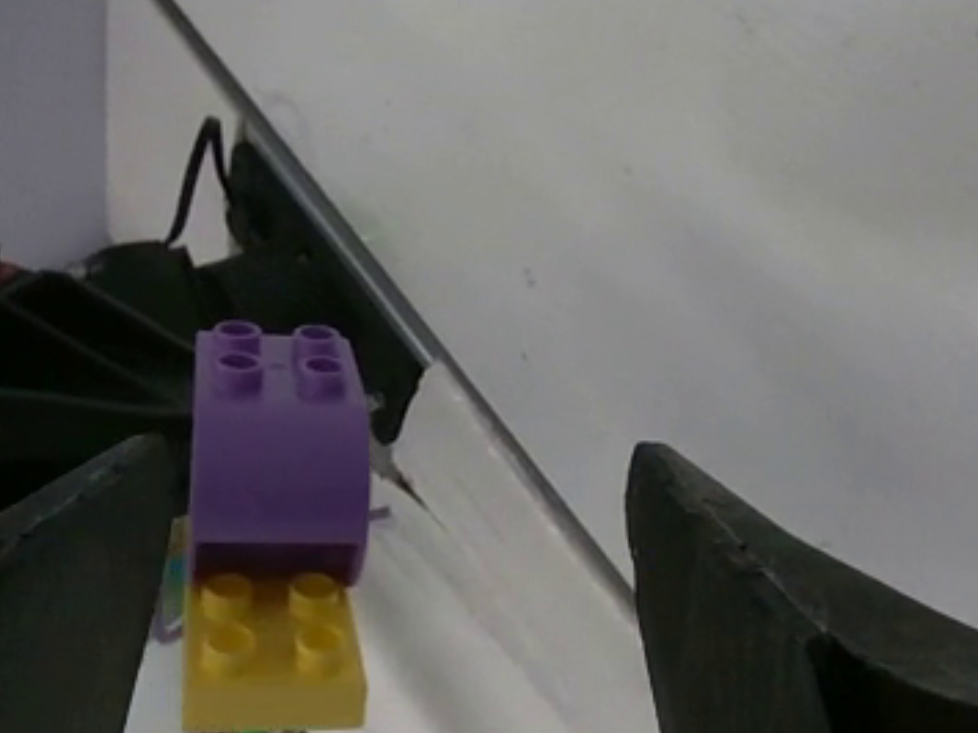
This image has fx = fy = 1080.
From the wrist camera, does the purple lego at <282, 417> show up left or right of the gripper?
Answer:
left
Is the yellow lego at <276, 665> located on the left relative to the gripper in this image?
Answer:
Yes
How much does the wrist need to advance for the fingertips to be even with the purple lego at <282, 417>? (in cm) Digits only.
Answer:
3.0
